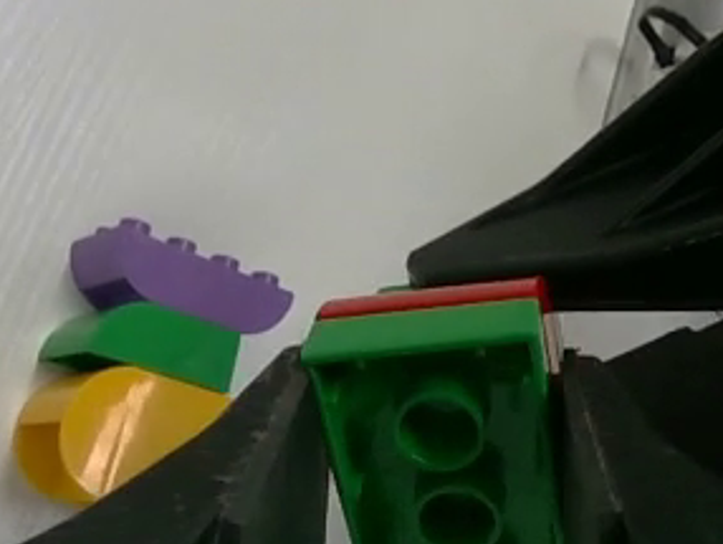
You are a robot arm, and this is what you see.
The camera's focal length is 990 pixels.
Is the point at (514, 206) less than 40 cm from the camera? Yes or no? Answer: Yes.
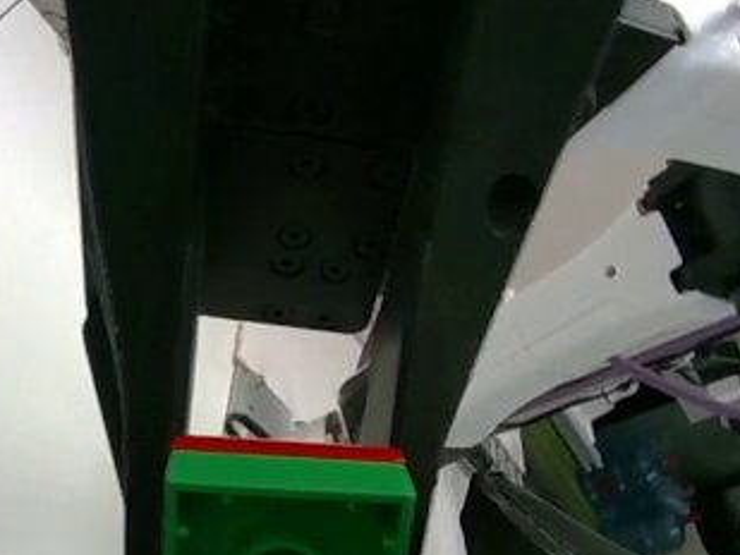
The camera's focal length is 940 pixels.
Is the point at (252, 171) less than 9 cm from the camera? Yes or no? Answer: No.
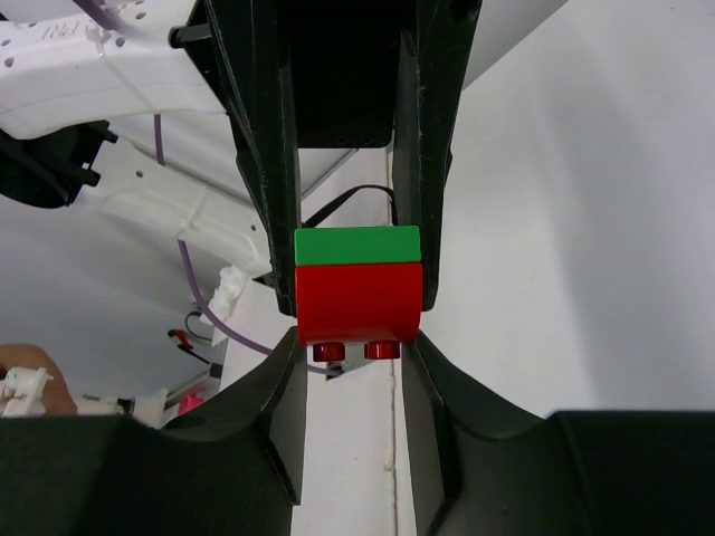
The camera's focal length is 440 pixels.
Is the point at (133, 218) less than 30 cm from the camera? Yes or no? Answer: No.
